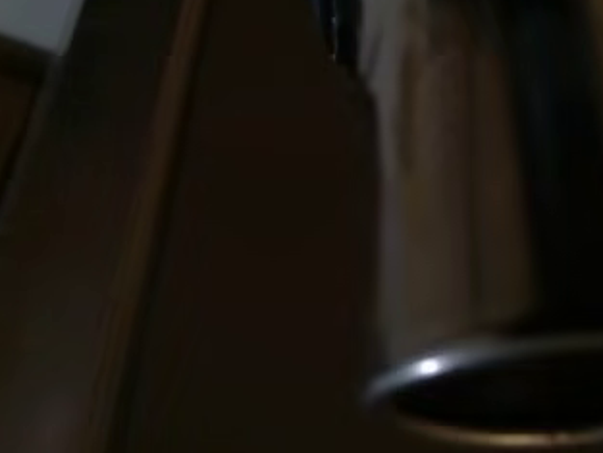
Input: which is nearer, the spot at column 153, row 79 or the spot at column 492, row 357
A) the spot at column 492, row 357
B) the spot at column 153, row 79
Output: A
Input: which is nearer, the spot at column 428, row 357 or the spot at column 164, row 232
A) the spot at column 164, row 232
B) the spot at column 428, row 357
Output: B
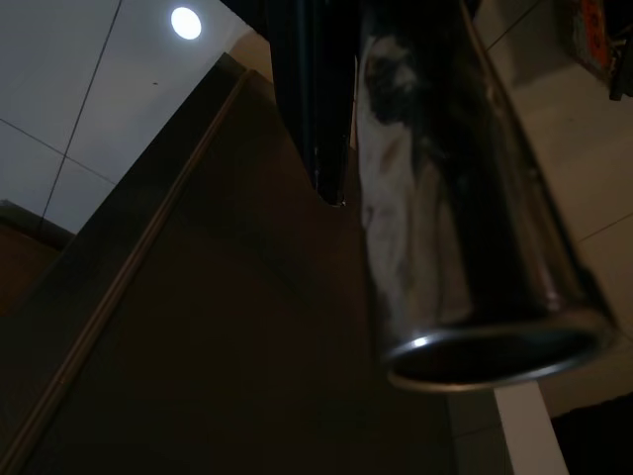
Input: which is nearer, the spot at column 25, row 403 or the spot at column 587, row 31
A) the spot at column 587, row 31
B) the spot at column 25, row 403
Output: B
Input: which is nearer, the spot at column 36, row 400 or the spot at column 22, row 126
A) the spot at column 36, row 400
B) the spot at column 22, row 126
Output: A
